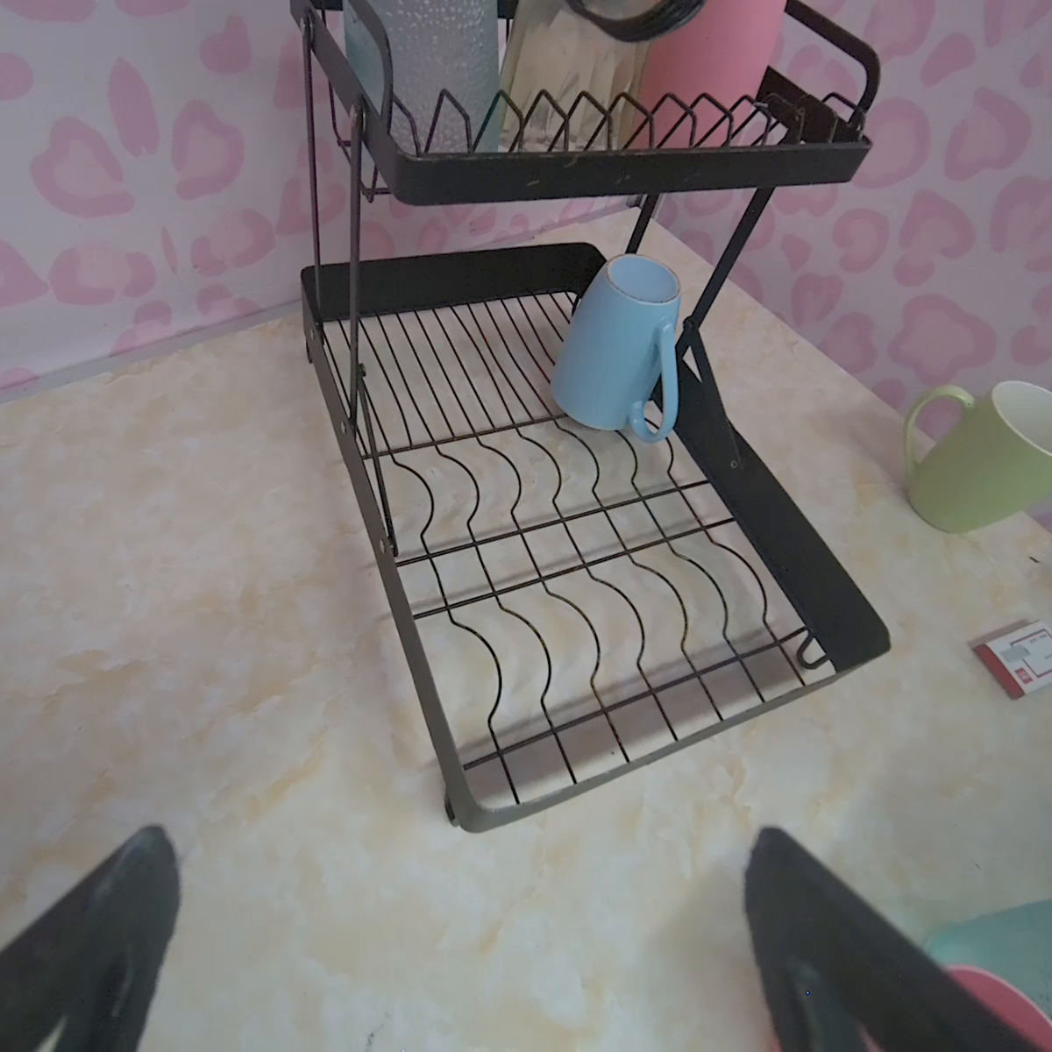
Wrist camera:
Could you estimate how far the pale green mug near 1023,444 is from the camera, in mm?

About 434 millimeters.

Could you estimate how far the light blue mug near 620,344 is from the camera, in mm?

About 431 millimeters.

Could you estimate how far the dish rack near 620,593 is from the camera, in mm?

About 410 millimeters.

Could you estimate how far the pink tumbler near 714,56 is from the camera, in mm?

About 314 millimeters.

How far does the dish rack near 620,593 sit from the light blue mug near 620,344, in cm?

I'd say 17.0 centimeters.

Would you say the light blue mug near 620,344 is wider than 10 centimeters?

no

